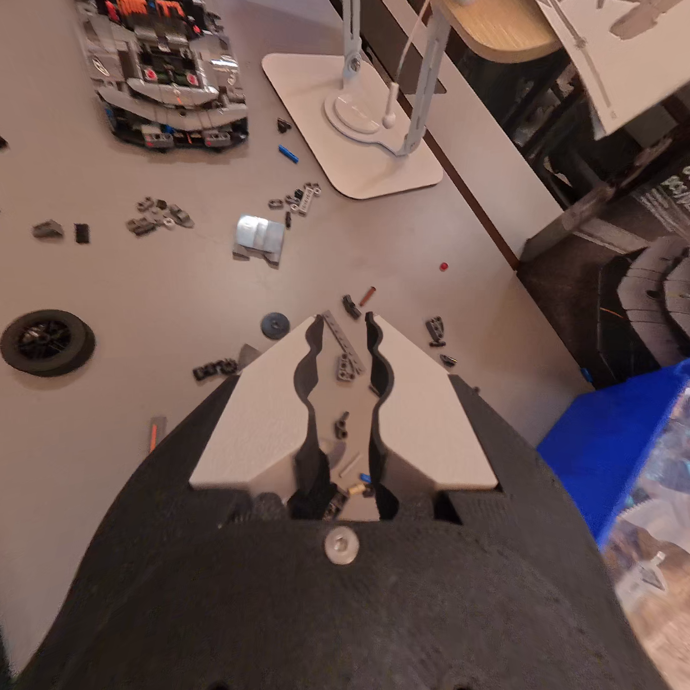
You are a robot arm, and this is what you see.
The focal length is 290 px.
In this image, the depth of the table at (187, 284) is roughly 235 mm.
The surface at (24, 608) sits 152 mm from the camera.
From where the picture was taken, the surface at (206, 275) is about 243 mm away.
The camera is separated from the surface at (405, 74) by 439 mm.
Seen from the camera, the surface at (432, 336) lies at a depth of 289 mm.
